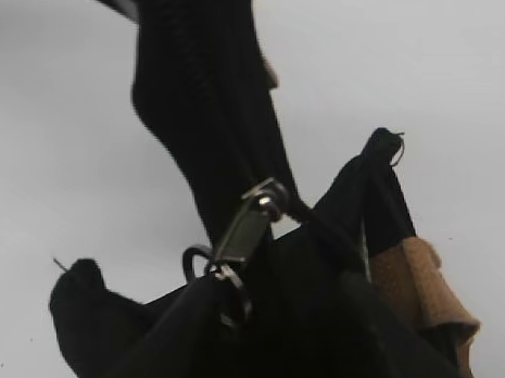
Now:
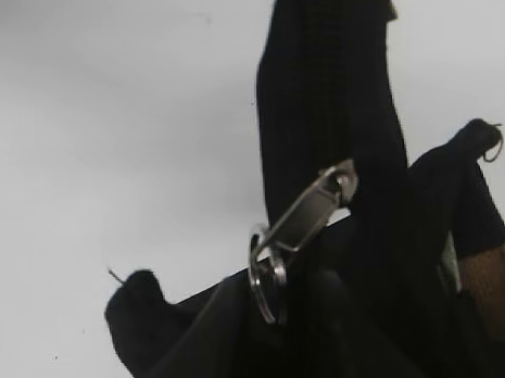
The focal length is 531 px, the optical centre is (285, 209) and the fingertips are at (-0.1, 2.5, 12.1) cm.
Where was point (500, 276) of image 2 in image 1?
[401, 270]
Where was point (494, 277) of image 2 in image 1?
[397, 271]
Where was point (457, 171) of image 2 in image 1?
[365, 176]
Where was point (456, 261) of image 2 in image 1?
[368, 259]
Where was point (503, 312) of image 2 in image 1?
[404, 302]
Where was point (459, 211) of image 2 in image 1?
[369, 213]
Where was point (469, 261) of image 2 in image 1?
[378, 258]
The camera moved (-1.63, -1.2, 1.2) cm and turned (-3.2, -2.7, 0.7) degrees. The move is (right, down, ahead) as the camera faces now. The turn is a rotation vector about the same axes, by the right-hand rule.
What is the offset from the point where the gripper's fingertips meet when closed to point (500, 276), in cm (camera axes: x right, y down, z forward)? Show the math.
Same point in image 1: (401, 270)
Lens distortion: small
Without the rotation = (401, 270) rotated by (3.2, 2.7, -0.7) degrees = (427, 239)
Disparity in x = 427 - 500 = -73 px
Pixels from centre = 427 - 285 = 142 px
Depth = (focal length * move right - pixels from centre * move ahead) / disparity = (531 * (-1.63) - 142 * 1.2) / (-73) = (-865.53 - 170.4) / (-73) = -1035.93 / (-73) = 14.2 cm
Right of the camera = (x - centre x) * depth / focal length = (500 - 285) * 14.2 / 531 = 5.7 cm
Down from the camera = (y - centre y) * depth / focal length = (276 - 209) * 14.2 / 531 = 1.8 cm
From the fingertips = (right, down, depth) - fingertips = (5.7, 1.8, 14.2) - (-0.1, 2.5, 12.1) = (5.8, -0.7, 2.1) cm
Would closing now pinch that exact spot? no
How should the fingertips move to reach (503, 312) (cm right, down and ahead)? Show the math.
Same point in image 1: (404, 302)
Lens distortion: small
Without the rotation = (404, 302) rotated by (3.2, 2.7, -0.7) degrees = (430, 271)
Disparity in x = 430 - 503 = -73 px
Pixels from centre = 430 - 285 = 145 px
Depth = (focal length * move right - pixels from centre * move ahead) / disparity = (531 * (-1.63) - 145 * 1.2) / (-73) = (-865.53 - 174) / (-73) = -1039.53 / (-73) = 14.2 cm
Right of the camera = (x - centre x) * depth / focal length = (503 - 285) * 14.2 / 531 = 5.8 cm
Down from the camera = (y - centre y) * depth / focal length = (312 - 209) * 14.2 / 531 = 2.8 cm
From the fingertips = (right, down, depth) - fingertips = (5.8, 2.8, 14.2) - (-0.1, 2.5, 12.1) = (5.9, 0.3, 2.1) cm
Would closing now pinch that exact spot? no
